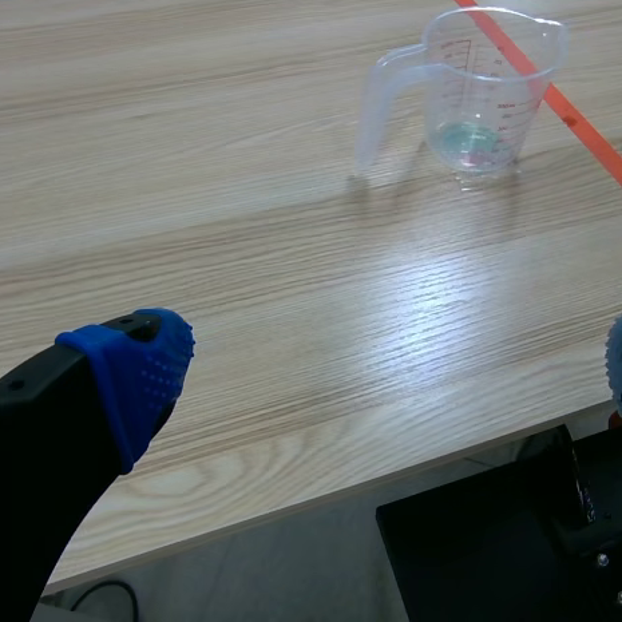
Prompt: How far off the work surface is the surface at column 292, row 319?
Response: It's 0.0 cm up.

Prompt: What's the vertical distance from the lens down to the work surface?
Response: It's 26.6 cm up.

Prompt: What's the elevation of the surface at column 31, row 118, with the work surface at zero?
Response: It's 0.0 cm up.

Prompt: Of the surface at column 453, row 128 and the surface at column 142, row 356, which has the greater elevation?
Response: It's the surface at column 142, row 356.

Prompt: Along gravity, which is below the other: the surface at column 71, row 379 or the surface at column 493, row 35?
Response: The surface at column 493, row 35 is lower.

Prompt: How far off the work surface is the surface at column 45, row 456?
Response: It's 19.0 cm up.

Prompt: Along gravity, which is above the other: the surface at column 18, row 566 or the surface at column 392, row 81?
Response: It's the surface at column 18, row 566.

